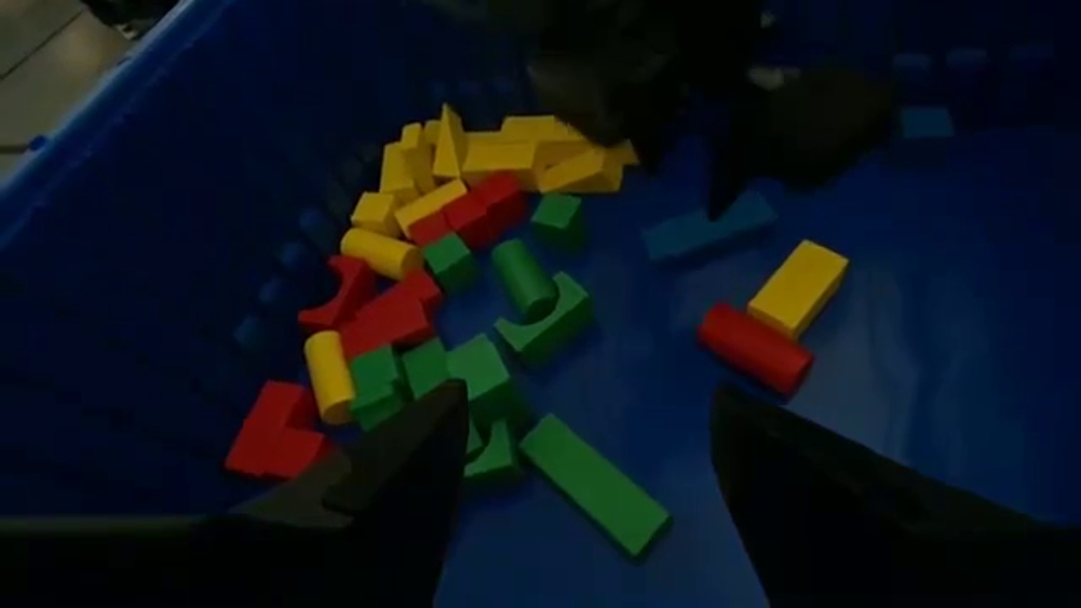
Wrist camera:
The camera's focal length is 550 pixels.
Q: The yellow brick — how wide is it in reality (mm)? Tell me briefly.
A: Just about 34mm.
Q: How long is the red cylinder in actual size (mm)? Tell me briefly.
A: 66mm or so.
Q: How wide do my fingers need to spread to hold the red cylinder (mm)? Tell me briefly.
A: Best guess: 31mm.
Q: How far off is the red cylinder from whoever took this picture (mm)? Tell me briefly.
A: Somewhere near 320mm.
